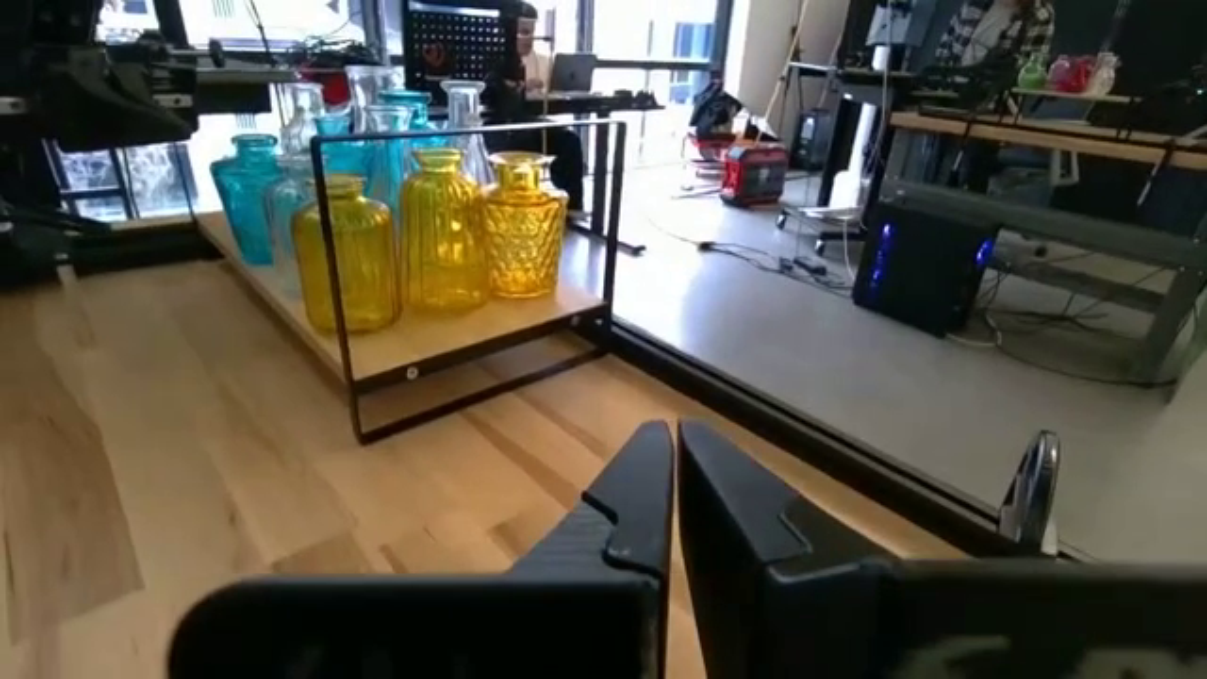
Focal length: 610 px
width of the amber vase at (521, 208) ... 59 millimeters
estimated width of the yellow vase at (442, 210) ... 51 millimeters
the amber vase at (521, 208) length estimate ... 106 millimeters
